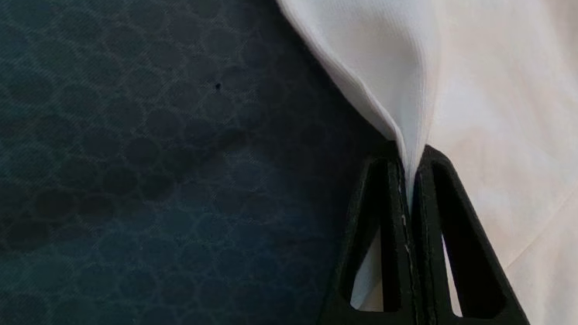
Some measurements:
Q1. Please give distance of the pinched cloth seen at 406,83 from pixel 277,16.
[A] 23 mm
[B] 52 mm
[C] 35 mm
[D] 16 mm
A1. [C]

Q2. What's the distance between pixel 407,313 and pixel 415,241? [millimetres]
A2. 20 mm

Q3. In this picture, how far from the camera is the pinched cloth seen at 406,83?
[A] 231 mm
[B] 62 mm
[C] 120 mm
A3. [C]

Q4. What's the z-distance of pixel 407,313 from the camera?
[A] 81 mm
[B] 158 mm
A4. [A]

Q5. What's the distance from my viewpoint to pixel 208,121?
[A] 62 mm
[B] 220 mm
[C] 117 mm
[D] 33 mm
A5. [C]

